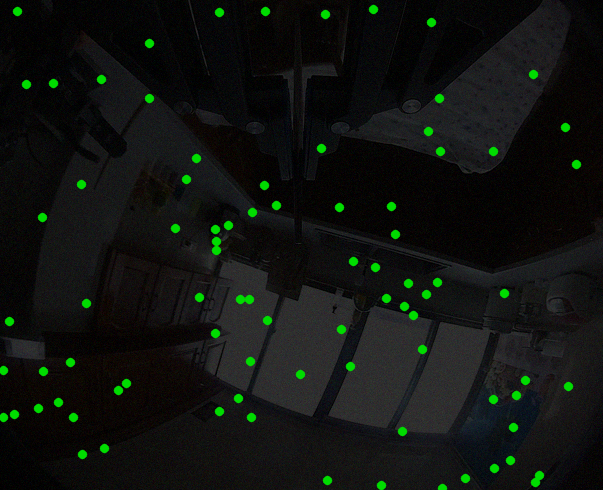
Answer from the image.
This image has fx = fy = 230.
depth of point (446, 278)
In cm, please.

139.1cm

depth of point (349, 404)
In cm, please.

153.2cm

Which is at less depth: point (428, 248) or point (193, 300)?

Point (428, 248)

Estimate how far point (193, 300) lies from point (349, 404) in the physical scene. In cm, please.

152.8cm

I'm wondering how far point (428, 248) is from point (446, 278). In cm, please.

58.5cm

